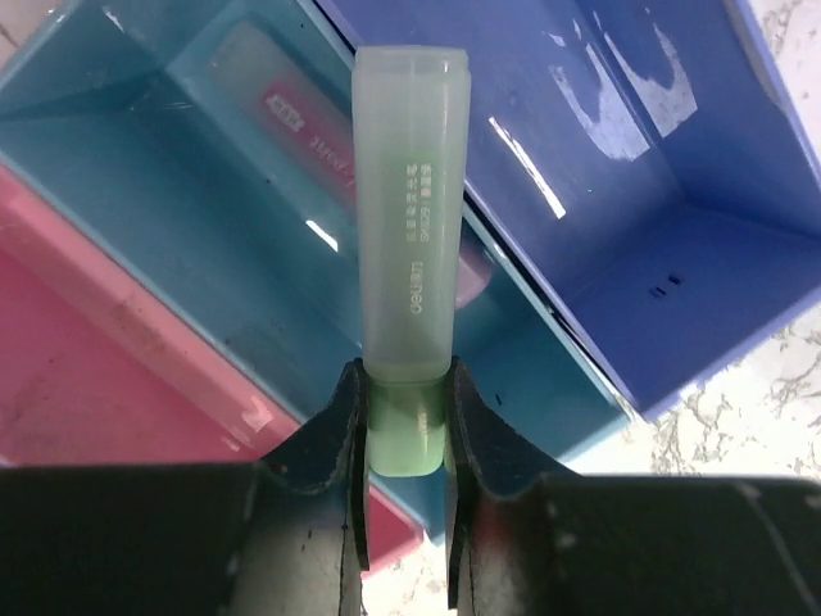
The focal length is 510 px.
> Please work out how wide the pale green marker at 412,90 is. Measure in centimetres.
2.2 cm
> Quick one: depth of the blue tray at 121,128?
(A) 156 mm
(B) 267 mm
A
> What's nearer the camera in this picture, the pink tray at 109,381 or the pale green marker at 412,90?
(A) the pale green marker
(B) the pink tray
A
